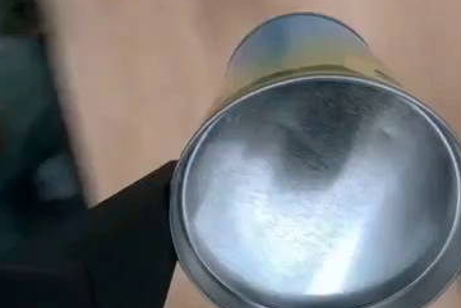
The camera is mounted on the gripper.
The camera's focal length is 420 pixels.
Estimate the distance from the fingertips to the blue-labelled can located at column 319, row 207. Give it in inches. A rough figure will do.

About 1 in

